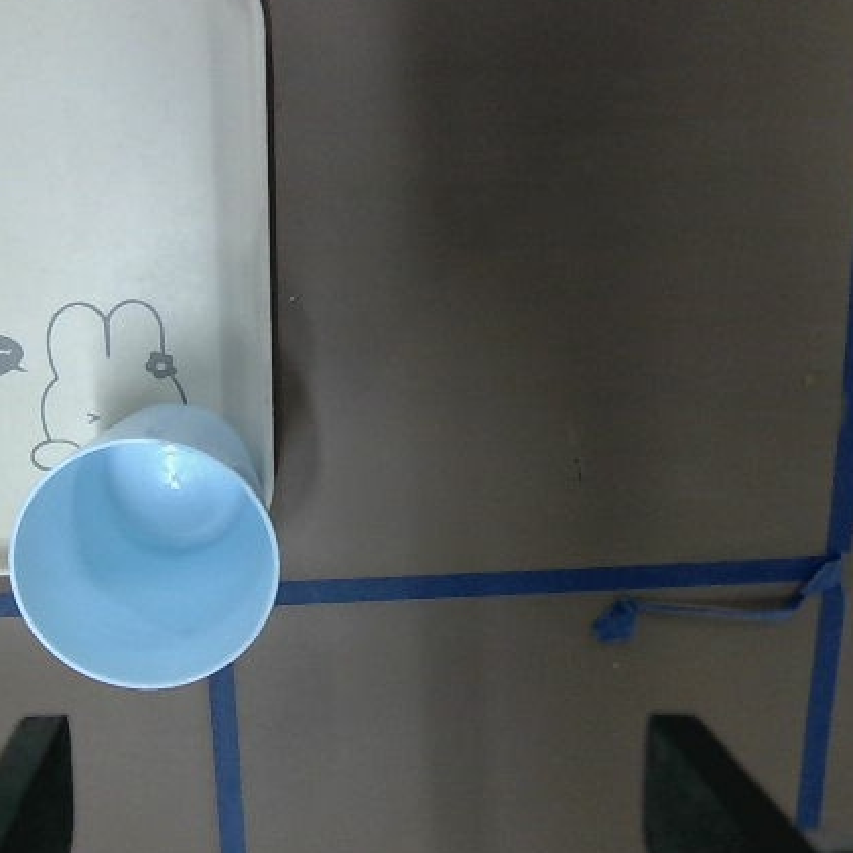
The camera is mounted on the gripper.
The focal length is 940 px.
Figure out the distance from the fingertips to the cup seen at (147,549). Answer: around 0.195 m
